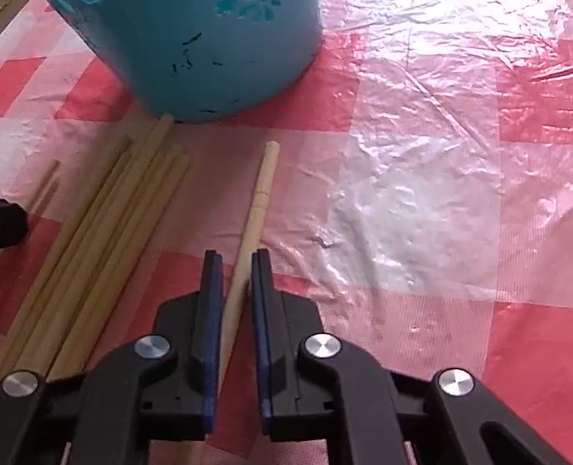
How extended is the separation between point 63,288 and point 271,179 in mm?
88

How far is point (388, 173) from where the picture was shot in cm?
13.8

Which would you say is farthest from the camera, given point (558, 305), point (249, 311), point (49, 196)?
point (49, 196)

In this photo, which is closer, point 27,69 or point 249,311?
point 249,311

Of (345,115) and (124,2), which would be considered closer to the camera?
(124,2)

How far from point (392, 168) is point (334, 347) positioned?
0.243 ft

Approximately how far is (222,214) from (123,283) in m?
0.04

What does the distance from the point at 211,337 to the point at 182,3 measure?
0.327ft

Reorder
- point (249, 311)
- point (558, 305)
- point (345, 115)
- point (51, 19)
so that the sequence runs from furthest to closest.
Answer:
point (51, 19), point (345, 115), point (249, 311), point (558, 305)

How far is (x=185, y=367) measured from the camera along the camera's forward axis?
8.2 cm

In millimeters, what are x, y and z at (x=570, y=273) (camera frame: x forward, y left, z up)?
(104, -83, -15)

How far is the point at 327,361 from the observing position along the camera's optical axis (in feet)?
0.27

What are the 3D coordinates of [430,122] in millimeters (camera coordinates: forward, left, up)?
(142, -52, 37)

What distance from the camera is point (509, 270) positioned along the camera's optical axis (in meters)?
0.11

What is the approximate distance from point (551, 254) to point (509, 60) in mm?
82

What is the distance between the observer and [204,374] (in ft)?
0.26

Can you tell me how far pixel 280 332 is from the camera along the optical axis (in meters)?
0.09

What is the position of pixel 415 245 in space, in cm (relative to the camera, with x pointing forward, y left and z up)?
(12.4, -3.9, -0.5)

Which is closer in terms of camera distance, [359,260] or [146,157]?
[359,260]

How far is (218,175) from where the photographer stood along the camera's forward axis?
0.16 metres

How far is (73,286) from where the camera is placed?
0.470 feet

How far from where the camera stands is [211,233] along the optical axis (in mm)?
146
